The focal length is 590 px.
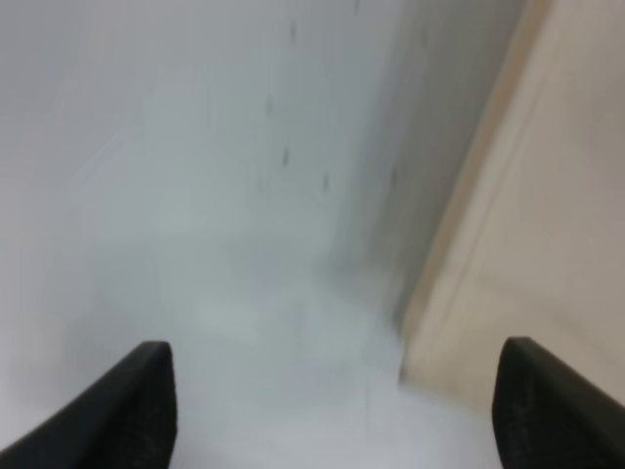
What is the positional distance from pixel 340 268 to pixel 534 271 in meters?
0.096

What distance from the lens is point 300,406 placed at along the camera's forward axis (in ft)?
1.077

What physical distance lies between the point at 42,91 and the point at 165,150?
65mm

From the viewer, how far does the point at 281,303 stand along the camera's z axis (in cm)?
31.3

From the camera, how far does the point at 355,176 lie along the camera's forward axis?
29.4 cm

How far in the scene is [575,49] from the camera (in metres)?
0.268

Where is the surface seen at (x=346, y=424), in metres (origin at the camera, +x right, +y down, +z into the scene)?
(0.019, 0.107, 0.329)

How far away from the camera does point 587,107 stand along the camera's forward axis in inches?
10.77

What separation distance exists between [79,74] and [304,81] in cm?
10.8

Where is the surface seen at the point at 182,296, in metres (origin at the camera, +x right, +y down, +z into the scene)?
(-0.068, 0.034, 0.314)

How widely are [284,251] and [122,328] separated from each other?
0.098 m

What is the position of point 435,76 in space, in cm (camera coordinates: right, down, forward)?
(5.8, -7.3, 28.1)

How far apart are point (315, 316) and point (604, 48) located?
186 millimetres

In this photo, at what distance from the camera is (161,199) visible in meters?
0.301

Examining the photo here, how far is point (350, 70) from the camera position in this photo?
11.13 inches

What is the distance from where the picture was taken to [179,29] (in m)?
0.281

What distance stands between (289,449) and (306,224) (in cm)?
13.2

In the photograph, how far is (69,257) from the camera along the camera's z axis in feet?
1.023
